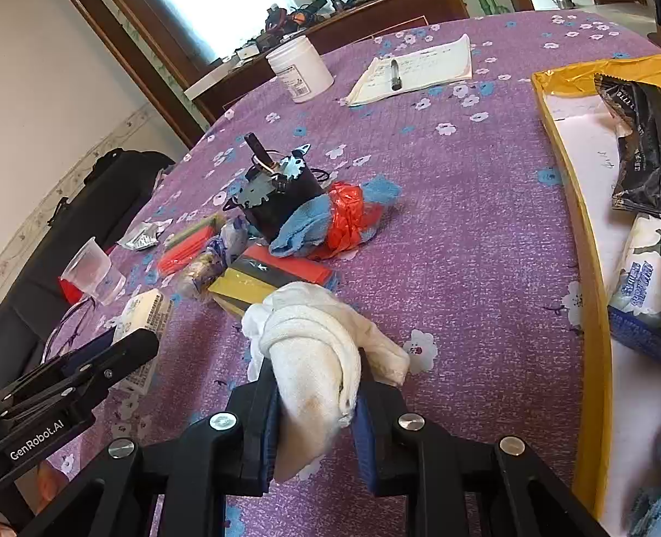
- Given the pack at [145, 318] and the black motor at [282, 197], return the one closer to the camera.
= pack
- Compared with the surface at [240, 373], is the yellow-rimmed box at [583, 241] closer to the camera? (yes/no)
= Yes.
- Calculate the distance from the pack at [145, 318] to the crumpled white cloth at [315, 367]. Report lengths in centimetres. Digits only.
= 13.9
